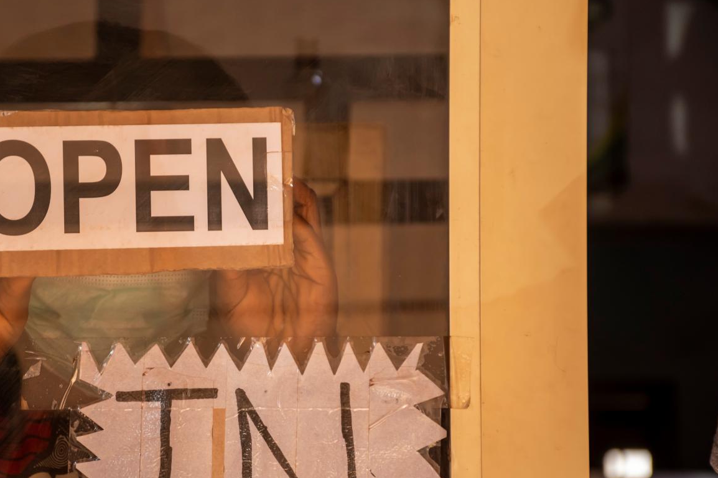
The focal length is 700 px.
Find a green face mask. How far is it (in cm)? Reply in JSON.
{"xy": [116, 310], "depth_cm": 52.8}
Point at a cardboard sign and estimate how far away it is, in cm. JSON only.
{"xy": [112, 191], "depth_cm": 52.4}
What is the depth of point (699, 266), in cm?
57.7
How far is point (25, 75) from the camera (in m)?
0.53
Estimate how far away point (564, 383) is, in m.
0.54
